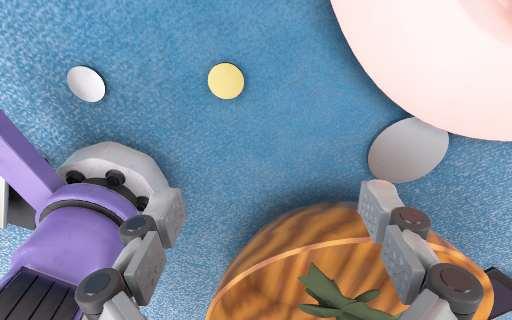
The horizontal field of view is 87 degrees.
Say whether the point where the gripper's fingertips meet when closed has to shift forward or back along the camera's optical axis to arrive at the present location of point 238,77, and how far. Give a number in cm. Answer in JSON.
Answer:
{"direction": "forward", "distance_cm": 19.9}

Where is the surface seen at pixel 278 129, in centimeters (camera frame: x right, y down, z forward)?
(3.1, -4.2, 37.3)

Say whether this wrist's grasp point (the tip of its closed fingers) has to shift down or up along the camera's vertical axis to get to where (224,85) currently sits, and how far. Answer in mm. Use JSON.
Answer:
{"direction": "up", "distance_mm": 110}

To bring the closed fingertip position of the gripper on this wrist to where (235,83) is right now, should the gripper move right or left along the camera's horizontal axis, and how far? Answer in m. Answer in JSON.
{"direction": "left", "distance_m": 0.032}

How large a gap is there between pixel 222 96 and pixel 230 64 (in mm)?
41

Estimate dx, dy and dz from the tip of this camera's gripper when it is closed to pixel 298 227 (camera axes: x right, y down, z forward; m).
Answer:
(0.048, 0.069, 0.221)

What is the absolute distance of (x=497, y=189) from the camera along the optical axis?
0.434 meters

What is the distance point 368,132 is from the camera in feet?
1.236

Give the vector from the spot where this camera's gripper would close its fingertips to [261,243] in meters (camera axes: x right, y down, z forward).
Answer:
(0.001, 0.094, 0.234)

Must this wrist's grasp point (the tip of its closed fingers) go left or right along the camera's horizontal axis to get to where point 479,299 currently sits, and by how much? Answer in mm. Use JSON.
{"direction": "right", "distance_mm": 51}

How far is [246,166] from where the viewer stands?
406 mm

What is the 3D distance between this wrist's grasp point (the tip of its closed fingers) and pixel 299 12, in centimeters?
24.9

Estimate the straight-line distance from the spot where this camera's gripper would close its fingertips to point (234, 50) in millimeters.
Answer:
240

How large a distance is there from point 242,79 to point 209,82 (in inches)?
1.60

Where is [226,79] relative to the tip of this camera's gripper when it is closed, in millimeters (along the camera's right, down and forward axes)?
(-42, -116, 200)

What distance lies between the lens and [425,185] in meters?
0.428

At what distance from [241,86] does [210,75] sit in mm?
39

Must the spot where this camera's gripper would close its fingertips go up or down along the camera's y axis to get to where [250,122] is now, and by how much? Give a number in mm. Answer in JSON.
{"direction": "up", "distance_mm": 69}

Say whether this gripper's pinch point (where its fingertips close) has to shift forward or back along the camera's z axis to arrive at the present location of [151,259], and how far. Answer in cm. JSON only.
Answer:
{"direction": "back", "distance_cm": 3.1}

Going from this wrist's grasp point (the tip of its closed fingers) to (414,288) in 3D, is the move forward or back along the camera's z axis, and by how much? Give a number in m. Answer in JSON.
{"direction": "back", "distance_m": 0.046}
